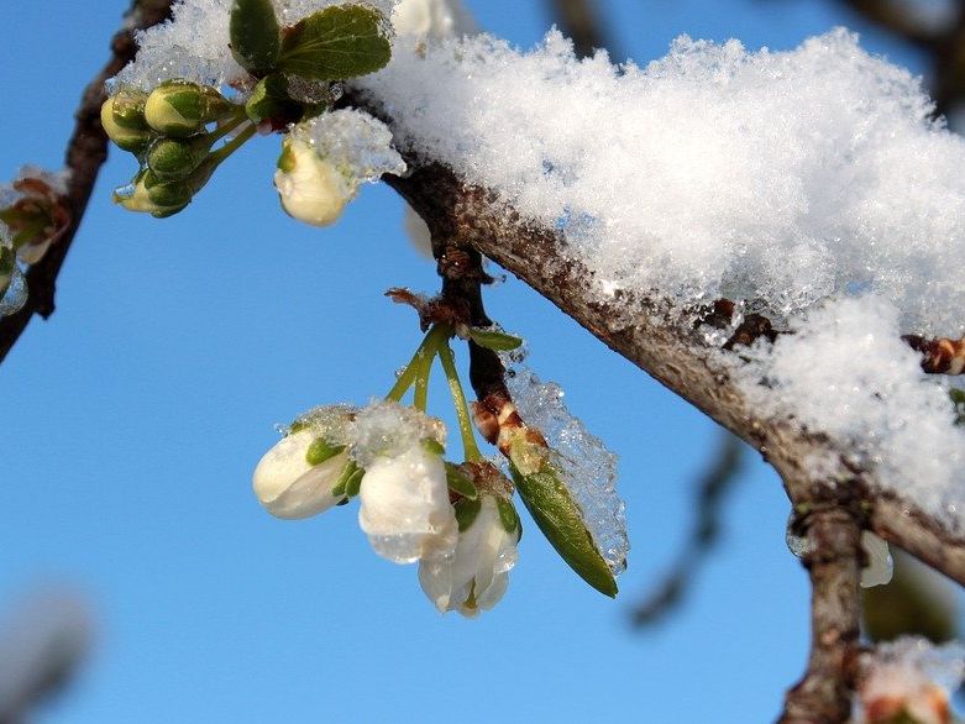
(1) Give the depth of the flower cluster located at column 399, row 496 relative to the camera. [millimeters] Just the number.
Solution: 117
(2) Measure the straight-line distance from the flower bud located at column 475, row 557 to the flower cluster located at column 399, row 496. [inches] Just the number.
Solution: 0.4
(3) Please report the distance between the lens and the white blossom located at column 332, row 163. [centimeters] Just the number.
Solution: 12.2
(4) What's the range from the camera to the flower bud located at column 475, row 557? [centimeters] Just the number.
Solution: 12.6
